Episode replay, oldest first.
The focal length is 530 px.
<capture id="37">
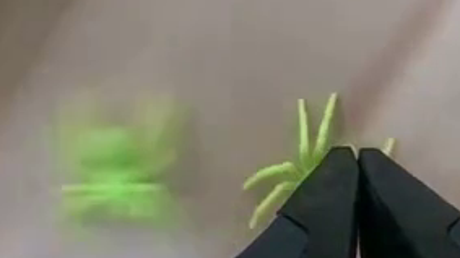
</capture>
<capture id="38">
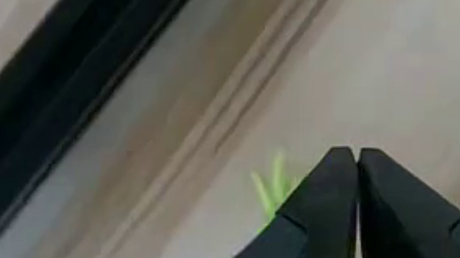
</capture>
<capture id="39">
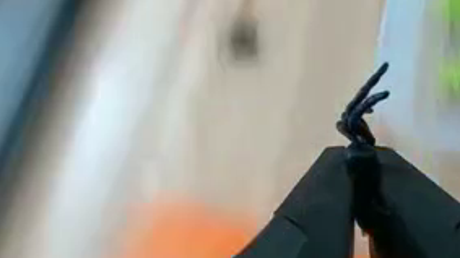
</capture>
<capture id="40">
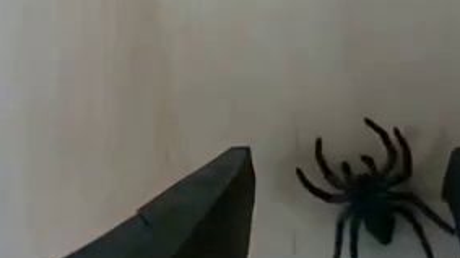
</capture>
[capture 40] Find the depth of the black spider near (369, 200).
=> 110 millimeters
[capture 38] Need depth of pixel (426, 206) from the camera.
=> 74 millimeters
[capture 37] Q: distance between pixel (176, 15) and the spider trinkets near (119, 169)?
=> 34 millimeters
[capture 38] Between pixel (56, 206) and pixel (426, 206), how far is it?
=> 99 millimeters
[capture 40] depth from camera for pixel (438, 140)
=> 104 millimeters
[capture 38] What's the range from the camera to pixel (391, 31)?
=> 135 millimeters
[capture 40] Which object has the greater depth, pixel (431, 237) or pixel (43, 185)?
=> pixel (43, 185)
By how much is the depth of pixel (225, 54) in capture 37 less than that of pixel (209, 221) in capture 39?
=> 213 millimeters
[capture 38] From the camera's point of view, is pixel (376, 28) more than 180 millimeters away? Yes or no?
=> no
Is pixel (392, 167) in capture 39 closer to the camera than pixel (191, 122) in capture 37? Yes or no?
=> yes
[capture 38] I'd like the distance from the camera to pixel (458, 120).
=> 137 millimeters
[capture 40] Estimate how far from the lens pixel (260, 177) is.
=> 115 millimeters
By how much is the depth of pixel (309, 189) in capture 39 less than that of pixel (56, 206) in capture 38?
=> 60 millimeters
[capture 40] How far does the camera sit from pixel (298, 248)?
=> 116 millimeters
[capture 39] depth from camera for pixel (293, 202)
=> 79 millimeters
